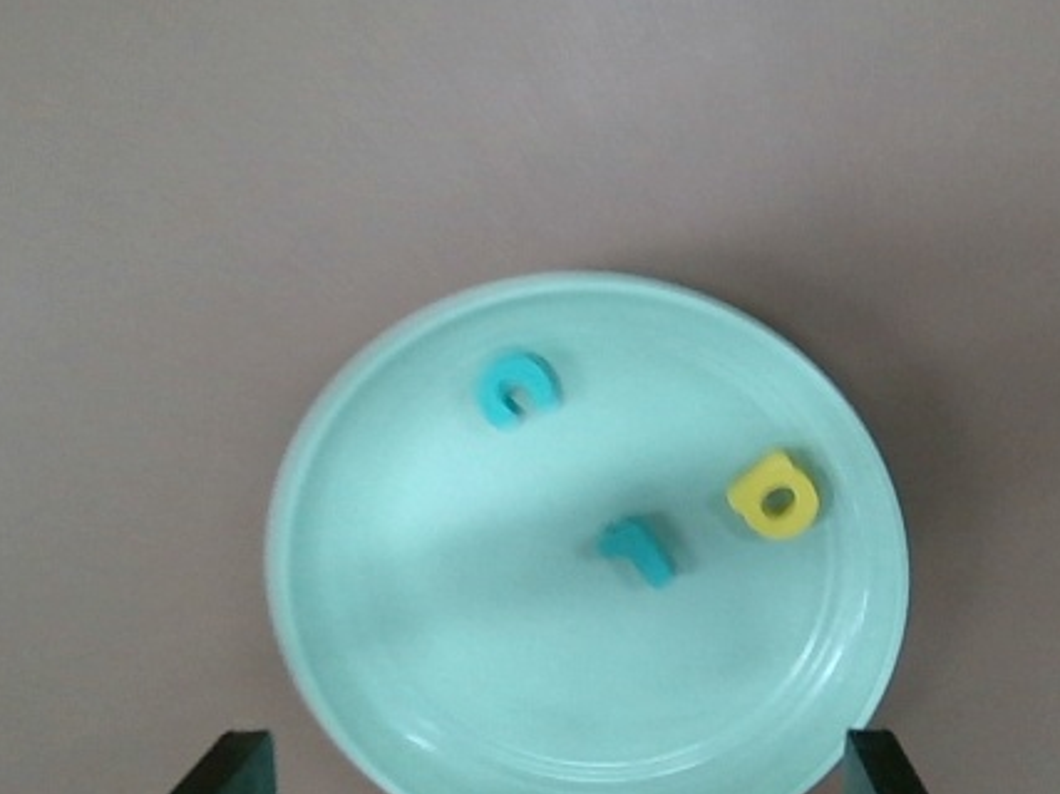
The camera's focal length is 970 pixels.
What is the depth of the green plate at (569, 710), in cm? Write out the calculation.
Actual size ≈ 20.1 cm
Edge pixels: (269, 568), (904, 568)
Size in pixels = 904 - 269 = 635 px
Depth = focal length * actual size / size in pixels = 970 * 20.1 / 635 = 30.7 cm
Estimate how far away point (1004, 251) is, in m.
0.30
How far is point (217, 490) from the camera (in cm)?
32.8
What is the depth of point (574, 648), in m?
0.33
